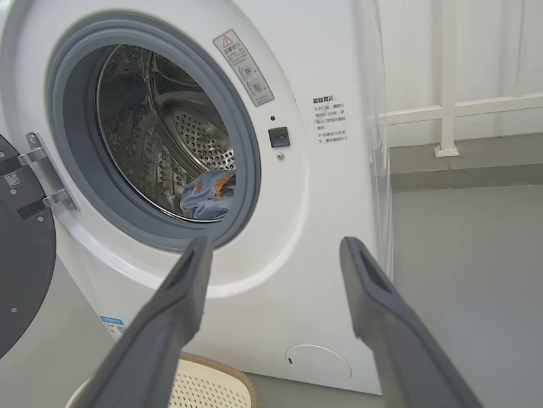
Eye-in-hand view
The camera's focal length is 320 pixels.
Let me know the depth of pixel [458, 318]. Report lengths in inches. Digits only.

24.7

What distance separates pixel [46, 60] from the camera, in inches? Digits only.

15.9

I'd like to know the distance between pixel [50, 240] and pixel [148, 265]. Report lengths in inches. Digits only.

6.4

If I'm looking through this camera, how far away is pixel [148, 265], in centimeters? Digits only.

55.8

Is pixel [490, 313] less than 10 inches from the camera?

No

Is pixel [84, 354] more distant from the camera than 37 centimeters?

Yes

